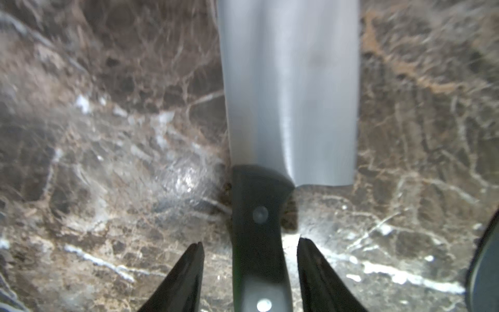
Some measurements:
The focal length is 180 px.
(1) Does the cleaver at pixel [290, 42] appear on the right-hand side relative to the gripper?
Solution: Yes.
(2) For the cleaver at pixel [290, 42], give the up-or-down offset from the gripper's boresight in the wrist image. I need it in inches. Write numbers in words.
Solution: Four inches up.
